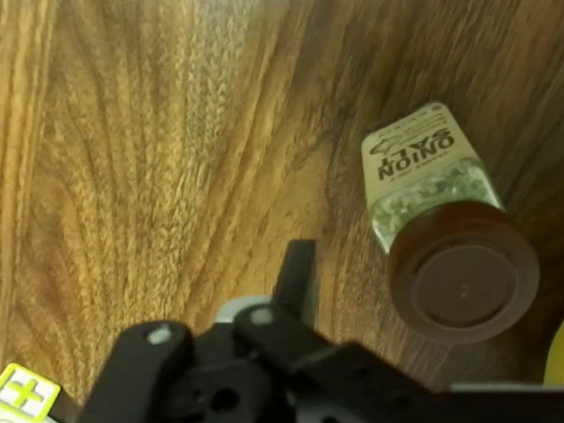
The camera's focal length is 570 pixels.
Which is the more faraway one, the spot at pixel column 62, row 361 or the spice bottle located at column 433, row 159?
spot at pixel column 62, row 361
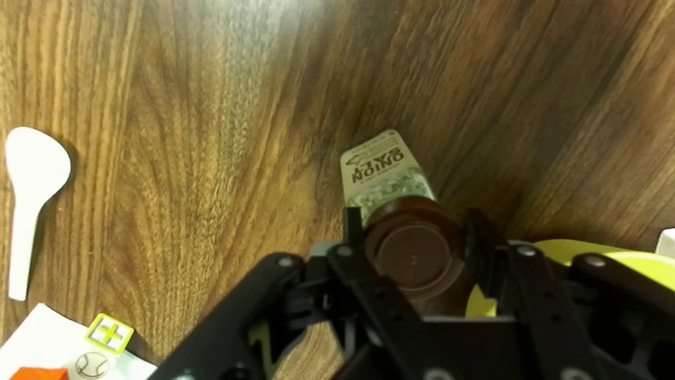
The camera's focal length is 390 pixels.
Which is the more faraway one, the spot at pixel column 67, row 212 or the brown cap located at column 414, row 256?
spot at pixel column 67, row 212
